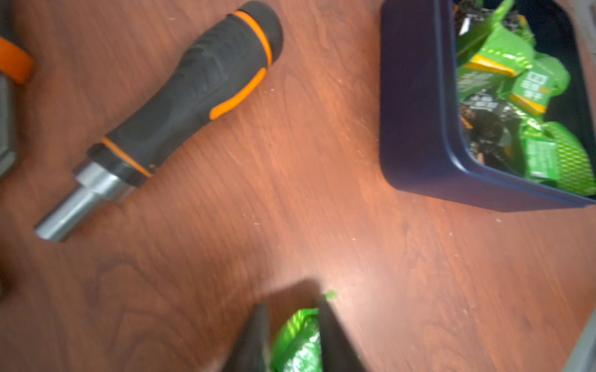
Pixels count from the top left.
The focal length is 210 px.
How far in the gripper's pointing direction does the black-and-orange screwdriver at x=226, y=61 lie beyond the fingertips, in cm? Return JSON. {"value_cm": 5.9}
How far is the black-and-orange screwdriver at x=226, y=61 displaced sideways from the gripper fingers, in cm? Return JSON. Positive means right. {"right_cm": -3.4}
